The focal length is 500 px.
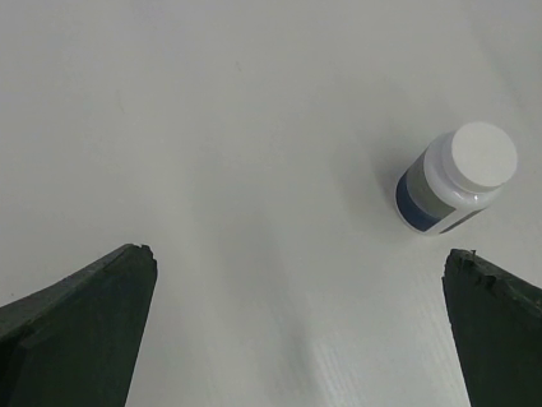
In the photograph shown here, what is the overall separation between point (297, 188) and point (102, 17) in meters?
0.190

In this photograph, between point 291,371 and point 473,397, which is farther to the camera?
point 291,371

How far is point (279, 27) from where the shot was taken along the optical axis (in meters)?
0.377

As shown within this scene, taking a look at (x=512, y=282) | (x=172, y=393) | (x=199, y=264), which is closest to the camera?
(x=512, y=282)

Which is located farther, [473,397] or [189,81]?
[189,81]

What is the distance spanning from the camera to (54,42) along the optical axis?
1.182 ft

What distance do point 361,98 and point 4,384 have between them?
1.057ft

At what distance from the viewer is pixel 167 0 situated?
0.377 m

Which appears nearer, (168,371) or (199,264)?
(168,371)

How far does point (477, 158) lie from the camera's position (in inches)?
10.25

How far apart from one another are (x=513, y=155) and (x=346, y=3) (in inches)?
7.73

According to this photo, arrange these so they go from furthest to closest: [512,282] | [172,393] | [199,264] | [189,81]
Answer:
[189,81] > [199,264] > [172,393] > [512,282]

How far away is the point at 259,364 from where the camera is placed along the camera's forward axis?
0.999ft

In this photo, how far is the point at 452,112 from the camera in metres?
0.365

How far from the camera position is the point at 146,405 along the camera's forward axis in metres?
0.294

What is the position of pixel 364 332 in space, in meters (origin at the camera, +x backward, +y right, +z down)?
(-0.314, 0.059, 0.081)

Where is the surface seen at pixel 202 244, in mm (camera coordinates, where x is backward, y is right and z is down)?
(-324, -43, 26)

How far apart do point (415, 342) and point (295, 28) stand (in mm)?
242

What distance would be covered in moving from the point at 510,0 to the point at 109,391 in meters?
0.427

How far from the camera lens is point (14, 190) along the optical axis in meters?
0.327

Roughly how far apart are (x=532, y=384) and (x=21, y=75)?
36.1cm

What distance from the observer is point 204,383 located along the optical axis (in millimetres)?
299

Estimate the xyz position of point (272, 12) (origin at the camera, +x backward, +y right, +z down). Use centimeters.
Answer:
(-38.1, 0.1, -14.6)
